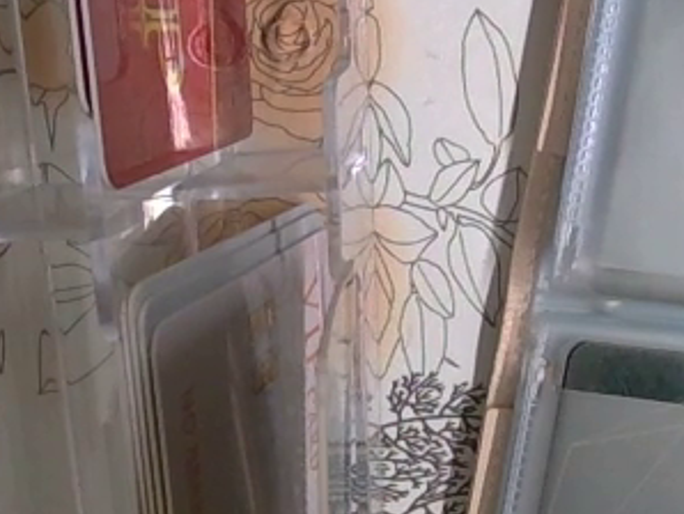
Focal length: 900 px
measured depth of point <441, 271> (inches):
5.8
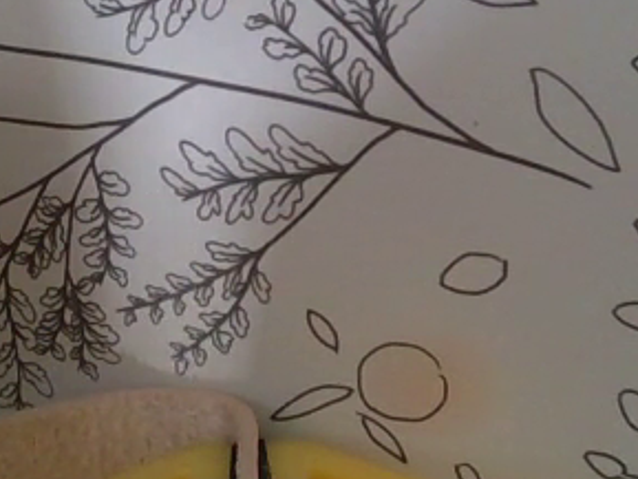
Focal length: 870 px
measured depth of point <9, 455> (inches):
3.9
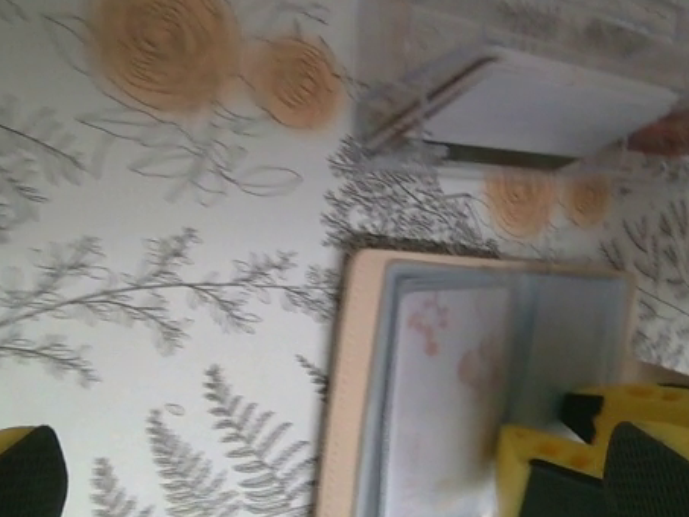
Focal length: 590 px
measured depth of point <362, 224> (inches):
7.7
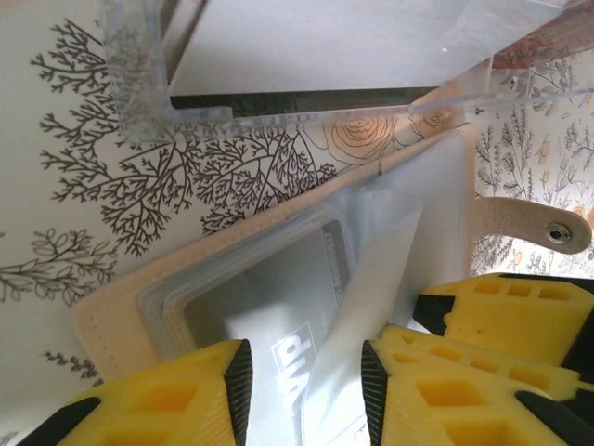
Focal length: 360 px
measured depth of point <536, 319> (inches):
5.1
